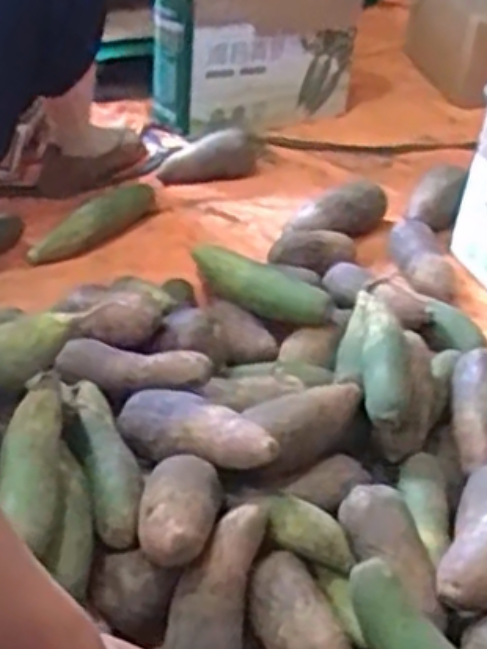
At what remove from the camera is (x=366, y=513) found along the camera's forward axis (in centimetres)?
87.0

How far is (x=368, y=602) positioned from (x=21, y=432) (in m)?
0.333

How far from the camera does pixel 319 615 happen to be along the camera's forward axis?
79.7 centimetres

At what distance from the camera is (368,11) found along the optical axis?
1946 mm

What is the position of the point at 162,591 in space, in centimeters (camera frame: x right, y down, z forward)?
(-7.1, 23.5, 82.1)

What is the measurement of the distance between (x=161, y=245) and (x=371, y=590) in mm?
675

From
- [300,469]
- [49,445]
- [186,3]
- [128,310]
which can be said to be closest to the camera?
[49,445]

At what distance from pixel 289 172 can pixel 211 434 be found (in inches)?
29.58

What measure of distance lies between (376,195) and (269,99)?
1.027 ft

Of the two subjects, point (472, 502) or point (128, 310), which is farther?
point (128, 310)

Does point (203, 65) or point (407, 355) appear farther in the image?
point (203, 65)

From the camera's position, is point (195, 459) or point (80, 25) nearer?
point (195, 459)

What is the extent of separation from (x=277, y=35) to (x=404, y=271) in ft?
1.609

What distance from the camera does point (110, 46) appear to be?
157.0 centimetres

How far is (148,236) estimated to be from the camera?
4.445 feet

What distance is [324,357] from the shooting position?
3.643 feet

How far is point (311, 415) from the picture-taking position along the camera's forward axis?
936 mm

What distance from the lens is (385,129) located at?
1665mm

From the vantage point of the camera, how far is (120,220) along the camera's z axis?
1398 mm

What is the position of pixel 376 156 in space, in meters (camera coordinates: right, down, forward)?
(0.224, -0.283, 1.578)

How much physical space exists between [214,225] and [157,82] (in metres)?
0.275

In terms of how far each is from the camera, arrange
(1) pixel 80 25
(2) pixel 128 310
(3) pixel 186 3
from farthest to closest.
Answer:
(3) pixel 186 3 → (1) pixel 80 25 → (2) pixel 128 310

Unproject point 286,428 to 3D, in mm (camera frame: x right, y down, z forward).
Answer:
(43, 103, 924)
